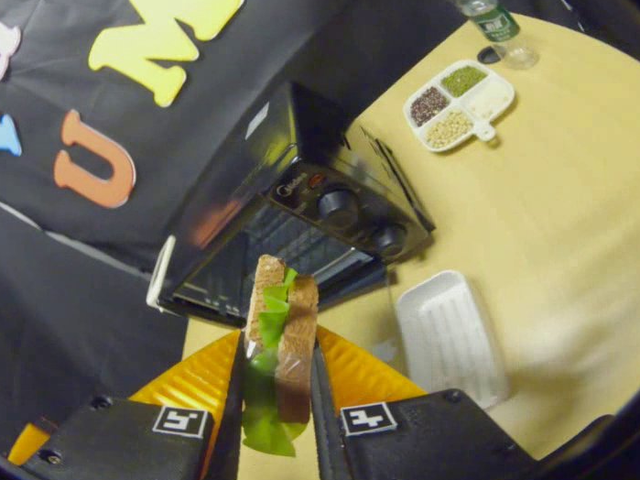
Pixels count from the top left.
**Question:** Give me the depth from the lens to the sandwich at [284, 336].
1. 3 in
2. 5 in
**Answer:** 2.

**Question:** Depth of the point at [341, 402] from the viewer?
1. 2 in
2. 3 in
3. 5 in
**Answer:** 2.

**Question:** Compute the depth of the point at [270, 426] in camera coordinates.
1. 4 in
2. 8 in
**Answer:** 1.

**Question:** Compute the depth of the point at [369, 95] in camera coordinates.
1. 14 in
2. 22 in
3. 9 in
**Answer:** 2.

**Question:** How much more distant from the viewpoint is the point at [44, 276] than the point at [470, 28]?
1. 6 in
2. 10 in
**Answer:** 2.

